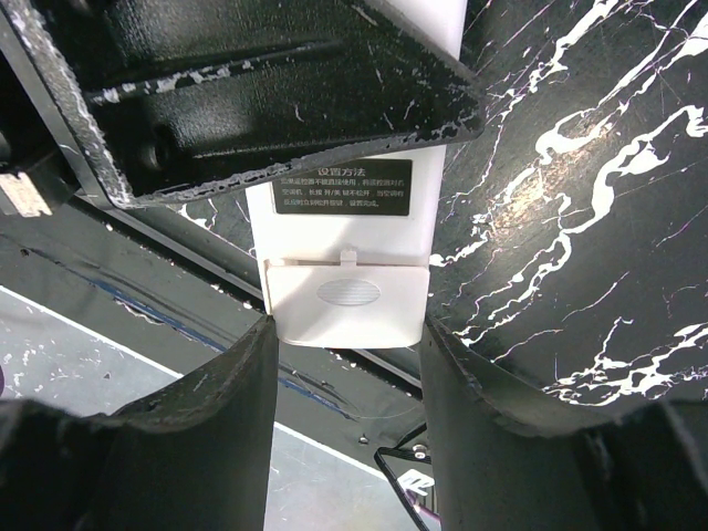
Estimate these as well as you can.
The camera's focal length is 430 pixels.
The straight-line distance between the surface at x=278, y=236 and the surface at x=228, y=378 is 5 centimetres.
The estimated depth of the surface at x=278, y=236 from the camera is 13 centimetres.
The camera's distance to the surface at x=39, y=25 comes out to 7 centimetres.
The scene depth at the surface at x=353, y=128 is 9 centimetres.
